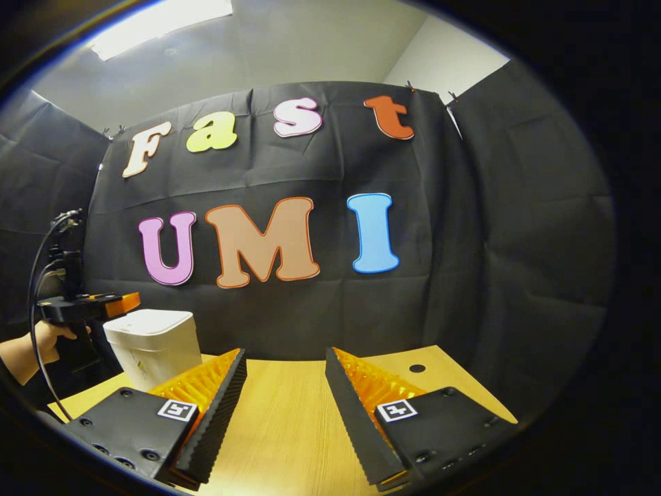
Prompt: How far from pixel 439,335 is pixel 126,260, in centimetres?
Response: Roughly 132.7 centimetres.

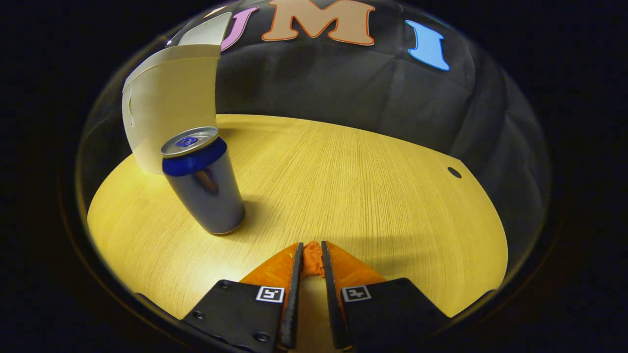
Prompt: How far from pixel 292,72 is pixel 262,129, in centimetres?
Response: Roughly 25.0 centimetres.

